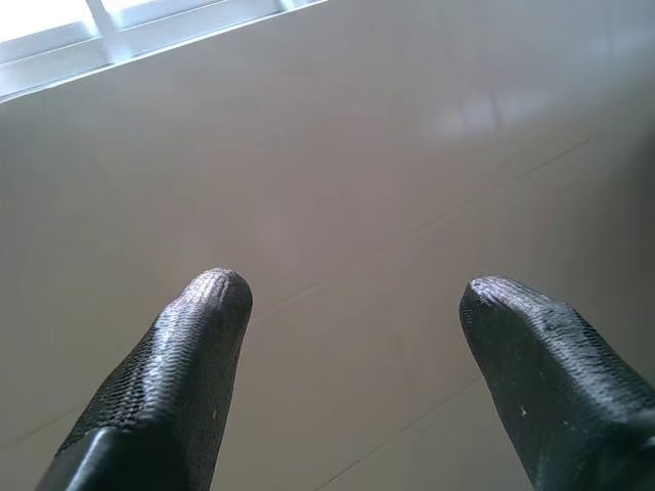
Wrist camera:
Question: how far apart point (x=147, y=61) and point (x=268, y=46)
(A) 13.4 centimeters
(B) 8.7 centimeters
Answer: (B) 8.7 centimeters

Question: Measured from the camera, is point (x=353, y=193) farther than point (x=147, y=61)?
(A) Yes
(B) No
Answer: (A) Yes

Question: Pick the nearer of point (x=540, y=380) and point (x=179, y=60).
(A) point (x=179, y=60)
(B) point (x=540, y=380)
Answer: (B) point (x=540, y=380)

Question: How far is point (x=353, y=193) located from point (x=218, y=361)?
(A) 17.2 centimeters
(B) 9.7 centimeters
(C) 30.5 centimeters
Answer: (C) 30.5 centimeters

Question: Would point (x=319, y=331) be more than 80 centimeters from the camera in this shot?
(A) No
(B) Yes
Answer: (A) No

